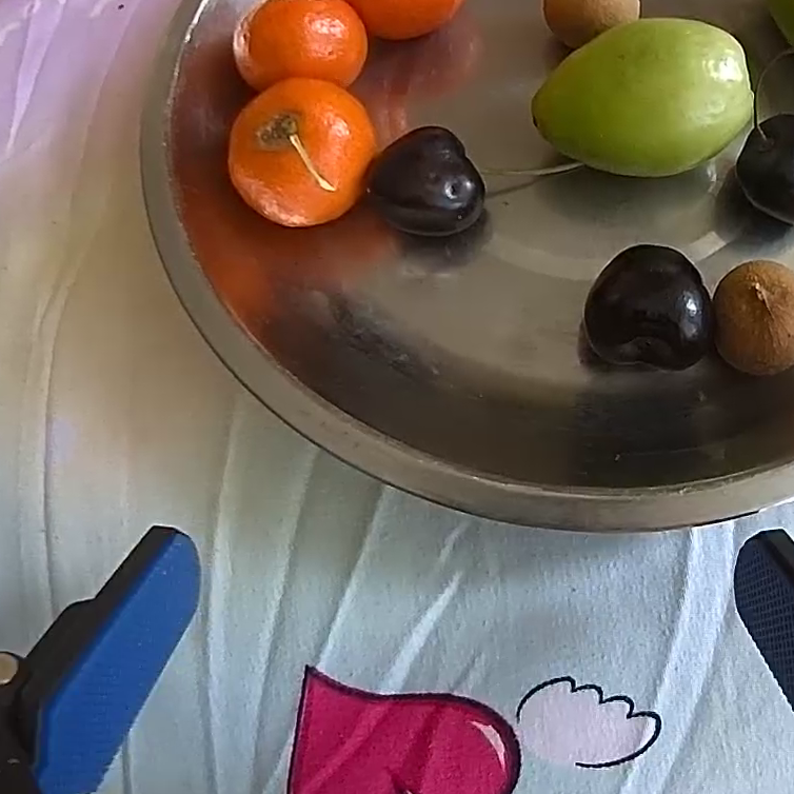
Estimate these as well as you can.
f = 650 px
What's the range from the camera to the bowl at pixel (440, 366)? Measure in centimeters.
15.5

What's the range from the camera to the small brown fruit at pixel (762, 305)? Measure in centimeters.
13.4

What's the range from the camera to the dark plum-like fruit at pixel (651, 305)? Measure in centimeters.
13.9

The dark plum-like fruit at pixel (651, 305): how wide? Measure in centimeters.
2.9

